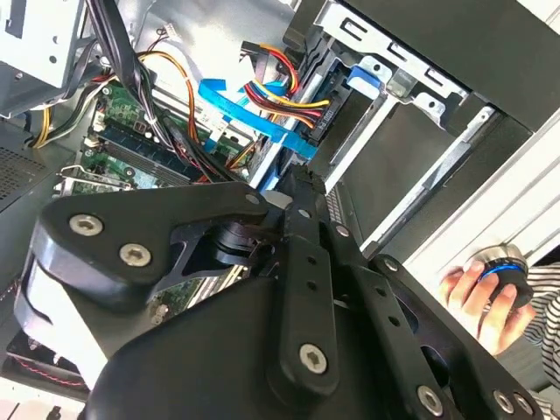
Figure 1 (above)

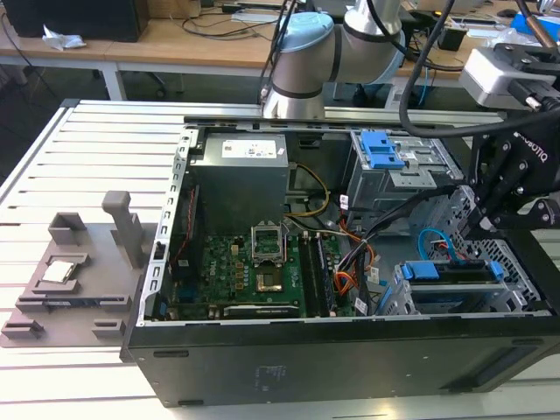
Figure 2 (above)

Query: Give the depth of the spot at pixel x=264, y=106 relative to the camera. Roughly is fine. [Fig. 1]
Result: The depth of the spot at pixel x=264, y=106 is 0.19 m.
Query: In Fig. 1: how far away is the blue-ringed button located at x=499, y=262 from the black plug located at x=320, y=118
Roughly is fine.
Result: The Euclidean distance from the black plug located at x=320, y=118 to the blue-ringed button located at x=499, y=262 measures 0.35 m.
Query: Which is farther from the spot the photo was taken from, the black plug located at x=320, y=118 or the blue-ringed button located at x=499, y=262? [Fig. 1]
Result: Comparing how far the black plug located at x=320, y=118 and the blue-ringed button located at x=499, y=262 are from the camera, the farther is the blue-ringed button.
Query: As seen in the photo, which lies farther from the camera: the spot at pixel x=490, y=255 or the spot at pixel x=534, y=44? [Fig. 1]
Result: Of the spot at pixel x=490, y=255 and the spot at pixel x=534, y=44, the more distant from the viewpoint is the spot at pixel x=490, y=255.
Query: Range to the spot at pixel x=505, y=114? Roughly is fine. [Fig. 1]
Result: Measured from the camera, the spot at pixel x=505, y=114 is 0.17 m away.
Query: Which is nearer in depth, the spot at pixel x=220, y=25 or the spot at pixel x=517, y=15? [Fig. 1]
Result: Comparing the spot at pixel x=220, y=25 and the spot at pixel x=517, y=15, the smaller distance from the camera belongs to the spot at pixel x=517, y=15.
